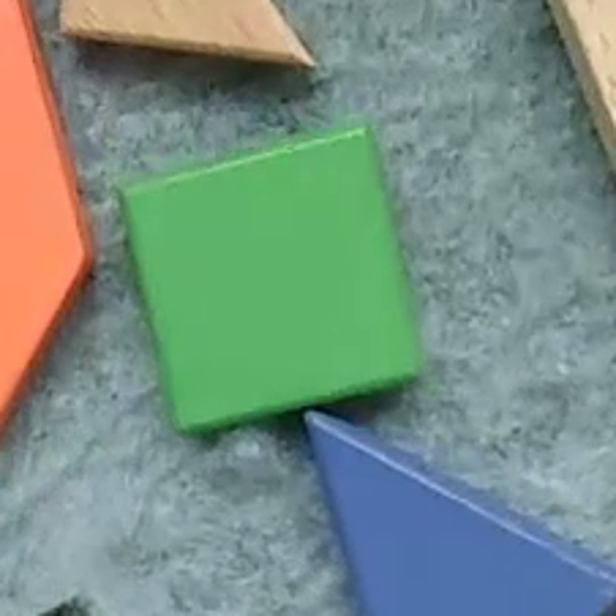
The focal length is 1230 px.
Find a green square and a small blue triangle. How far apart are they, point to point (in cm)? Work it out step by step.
Green square: at (268, 265), depth: about 16.7 cm
Small blue triangle: at (481, 606), depth: about 17.3 cm
Offset in the image plane: about 5.6 cm
Depth offset = 17.3 - 16.7 = 0.6 cm
Total distance = sqrt(offset in the image plane^2 + depth offset^2) = sqrt(5.6^2 + 0.6^2) = 5.6 cm
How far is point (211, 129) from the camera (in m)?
0.174
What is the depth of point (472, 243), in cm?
17.3
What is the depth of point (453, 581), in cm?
17.2
